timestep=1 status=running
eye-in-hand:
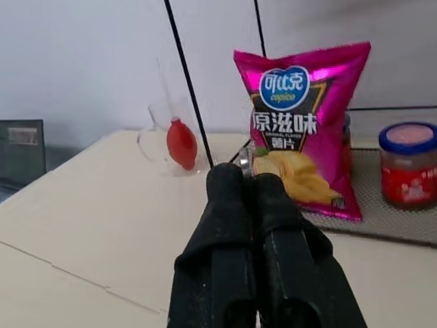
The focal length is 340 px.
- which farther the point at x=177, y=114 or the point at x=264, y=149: The point at x=177, y=114
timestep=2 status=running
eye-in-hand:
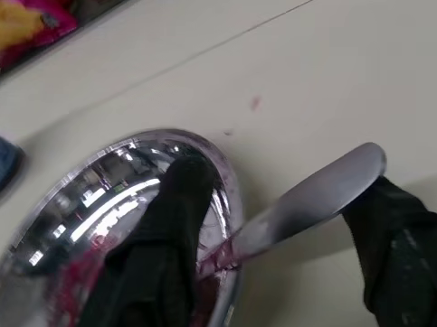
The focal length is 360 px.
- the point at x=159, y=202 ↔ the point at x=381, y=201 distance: 2 inches
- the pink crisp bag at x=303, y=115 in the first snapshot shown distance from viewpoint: 14 inches
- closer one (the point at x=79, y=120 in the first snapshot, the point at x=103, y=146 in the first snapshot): The point at x=103, y=146 in the first snapshot
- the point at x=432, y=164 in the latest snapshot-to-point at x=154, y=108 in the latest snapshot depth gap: 5 inches
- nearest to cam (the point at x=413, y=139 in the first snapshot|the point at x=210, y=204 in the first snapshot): The point at x=210, y=204 in the first snapshot
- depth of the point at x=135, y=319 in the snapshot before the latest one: 13 inches
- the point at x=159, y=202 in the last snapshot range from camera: 3 inches
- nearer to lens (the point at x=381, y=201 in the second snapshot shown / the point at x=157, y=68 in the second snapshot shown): The point at x=381, y=201 in the second snapshot shown
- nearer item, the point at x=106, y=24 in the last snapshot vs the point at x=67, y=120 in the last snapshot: The point at x=67, y=120 in the last snapshot
